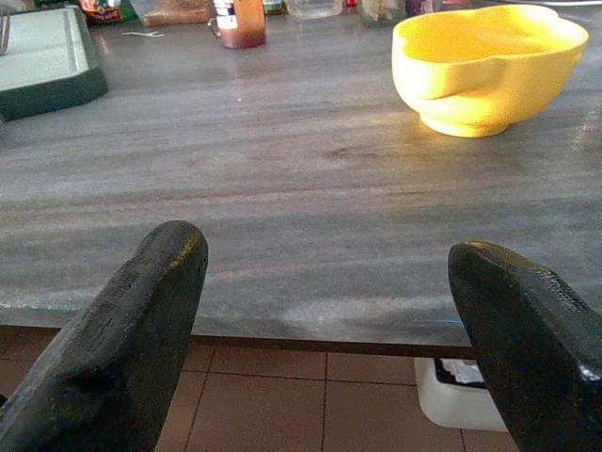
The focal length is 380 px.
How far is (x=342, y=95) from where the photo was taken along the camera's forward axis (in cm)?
29.1

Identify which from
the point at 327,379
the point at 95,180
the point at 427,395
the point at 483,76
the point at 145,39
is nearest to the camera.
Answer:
the point at 483,76

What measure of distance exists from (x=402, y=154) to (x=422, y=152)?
0.041ft

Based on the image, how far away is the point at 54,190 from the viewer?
0.214 m

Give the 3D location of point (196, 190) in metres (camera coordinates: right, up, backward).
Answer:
(-0.058, 0.019, -0.207)

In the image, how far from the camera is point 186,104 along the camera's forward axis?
0.972ft

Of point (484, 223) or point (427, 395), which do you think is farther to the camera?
point (427, 395)

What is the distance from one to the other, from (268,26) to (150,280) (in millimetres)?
466

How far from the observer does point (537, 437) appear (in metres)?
0.066

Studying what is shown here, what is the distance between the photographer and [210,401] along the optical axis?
2.721 ft

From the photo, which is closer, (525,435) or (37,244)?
(525,435)

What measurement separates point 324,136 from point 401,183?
2.62 inches

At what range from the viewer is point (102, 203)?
0.203m

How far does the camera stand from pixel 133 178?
219 mm

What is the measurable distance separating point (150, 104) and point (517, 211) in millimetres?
269

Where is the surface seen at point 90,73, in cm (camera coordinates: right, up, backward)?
(-17.6, 12.6, -31.4)

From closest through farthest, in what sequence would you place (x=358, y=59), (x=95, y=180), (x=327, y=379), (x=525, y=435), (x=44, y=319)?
(x=525, y=435) → (x=44, y=319) → (x=95, y=180) → (x=358, y=59) → (x=327, y=379)

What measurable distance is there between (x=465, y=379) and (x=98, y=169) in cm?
60.5

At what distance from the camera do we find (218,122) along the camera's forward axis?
26.7cm

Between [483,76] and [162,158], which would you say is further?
[162,158]

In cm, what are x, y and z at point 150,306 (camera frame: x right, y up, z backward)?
(-2.7, -1.4, -6.7)

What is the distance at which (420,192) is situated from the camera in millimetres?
195
